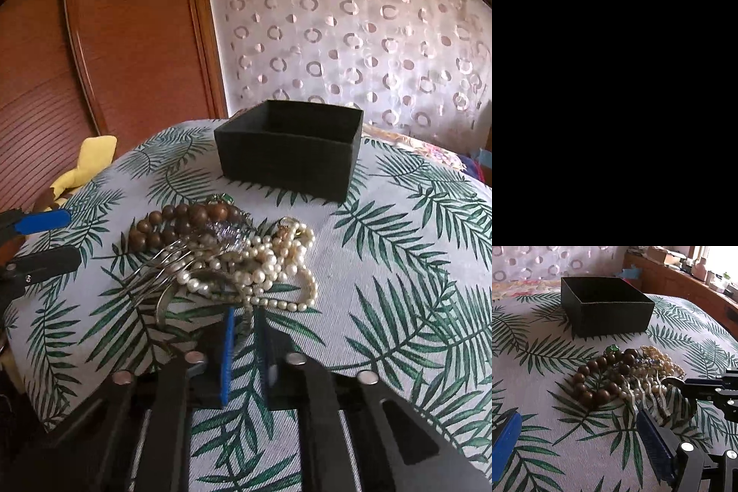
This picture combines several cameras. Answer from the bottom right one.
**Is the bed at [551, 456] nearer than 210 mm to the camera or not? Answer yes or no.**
Yes

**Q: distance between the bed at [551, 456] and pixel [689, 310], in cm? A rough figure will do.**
Around 49 cm.

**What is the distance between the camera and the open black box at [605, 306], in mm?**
I'd say 229 mm.

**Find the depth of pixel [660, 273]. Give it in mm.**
1604 mm or so.

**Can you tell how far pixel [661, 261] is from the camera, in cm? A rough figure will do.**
Around 155 cm.

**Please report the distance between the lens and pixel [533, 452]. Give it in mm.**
Depth: 125 mm.

